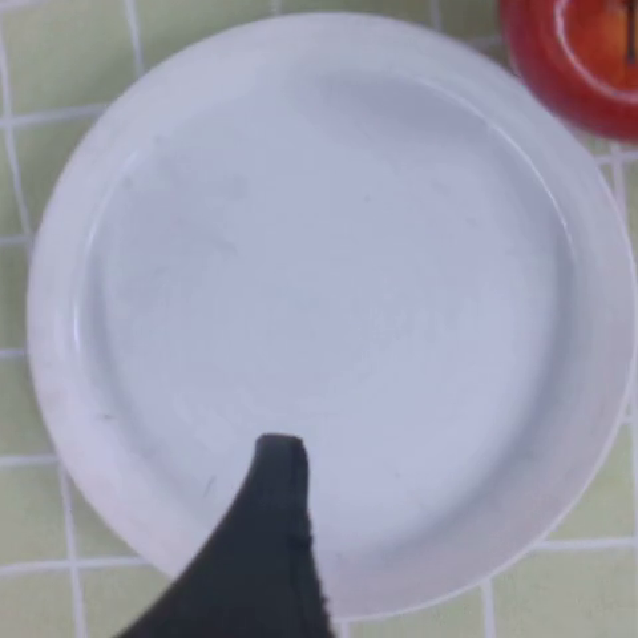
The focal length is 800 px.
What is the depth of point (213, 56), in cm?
25.5
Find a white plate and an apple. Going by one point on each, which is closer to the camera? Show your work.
White plate: pixel (327, 233), depth: about 26.6 cm
Apple: pixel (598, 60), depth: about 21.0 cm
Comparison: 21.0 < 26.6
Closer: apple
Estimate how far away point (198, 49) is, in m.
0.254
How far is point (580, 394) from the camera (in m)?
0.246
